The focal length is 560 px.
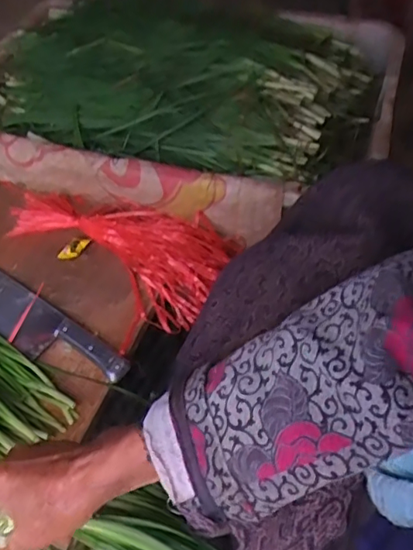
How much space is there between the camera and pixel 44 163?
811 mm

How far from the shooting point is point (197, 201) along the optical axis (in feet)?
2.528

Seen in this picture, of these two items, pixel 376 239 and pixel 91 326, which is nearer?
pixel 376 239

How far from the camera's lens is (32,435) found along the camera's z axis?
1.863 feet

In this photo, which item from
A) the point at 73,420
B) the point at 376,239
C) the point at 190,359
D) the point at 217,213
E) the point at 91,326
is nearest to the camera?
the point at 376,239

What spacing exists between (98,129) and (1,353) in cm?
37.4

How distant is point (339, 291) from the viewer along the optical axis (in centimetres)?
37.1

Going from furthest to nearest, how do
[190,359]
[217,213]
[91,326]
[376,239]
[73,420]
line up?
[217,213] > [91,326] > [73,420] > [190,359] > [376,239]

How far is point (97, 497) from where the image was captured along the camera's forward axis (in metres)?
0.387

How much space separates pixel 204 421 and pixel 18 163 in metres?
0.599

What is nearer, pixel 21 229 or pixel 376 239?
pixel 376 239

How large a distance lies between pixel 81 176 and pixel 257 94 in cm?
27.7

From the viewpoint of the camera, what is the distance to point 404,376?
31.4cm

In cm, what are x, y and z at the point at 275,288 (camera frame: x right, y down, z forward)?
(5.7, 1.1, 45.6)

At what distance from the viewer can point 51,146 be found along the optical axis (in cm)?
79.5

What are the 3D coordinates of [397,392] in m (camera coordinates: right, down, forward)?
(0.107, 0.066, 0.310)

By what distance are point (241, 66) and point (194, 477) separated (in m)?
0.630

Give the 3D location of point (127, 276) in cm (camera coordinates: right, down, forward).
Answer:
(-10.5, 0.2, 73.9)

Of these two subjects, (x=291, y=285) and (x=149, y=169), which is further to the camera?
(x=149, y=169)

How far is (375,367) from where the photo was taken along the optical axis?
310 mm

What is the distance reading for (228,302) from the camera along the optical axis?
49.3 centimetres

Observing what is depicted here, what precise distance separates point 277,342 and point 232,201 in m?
0.416

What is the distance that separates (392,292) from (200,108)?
22.14 inches
